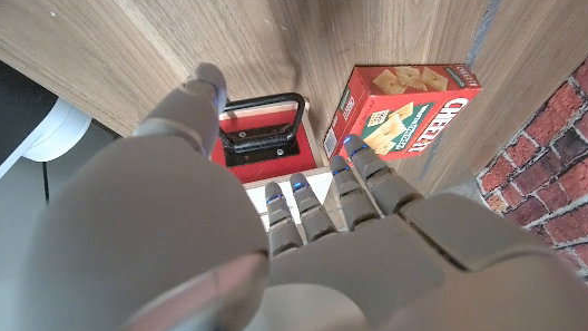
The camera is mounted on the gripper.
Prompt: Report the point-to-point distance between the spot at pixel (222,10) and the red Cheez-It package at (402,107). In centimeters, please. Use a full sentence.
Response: The spot at pixel (222,10) and the red Cheez-It package at (402,107) sit about 23.7 cm from each other.

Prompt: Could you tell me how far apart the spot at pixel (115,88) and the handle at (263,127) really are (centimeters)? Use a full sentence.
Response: The distance of the spot at pixel (115,88) from the handle at (263,127) is about 15.0 cm.

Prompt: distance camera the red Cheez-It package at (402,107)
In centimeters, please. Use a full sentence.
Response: Relative to the camera, the red Cheez-It package at (402,107) sits at a depth of 32.7 cm.

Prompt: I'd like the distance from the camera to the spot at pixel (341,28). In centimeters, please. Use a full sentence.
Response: By my estimate, the spot at pixel (341,28) is 26.9 cm from the camera.

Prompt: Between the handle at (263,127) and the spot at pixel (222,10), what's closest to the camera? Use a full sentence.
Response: In the comparison between the handle at (263,127) and the spot at pixel (222,10), the closer to the camera is the spot at pixel (222,10).

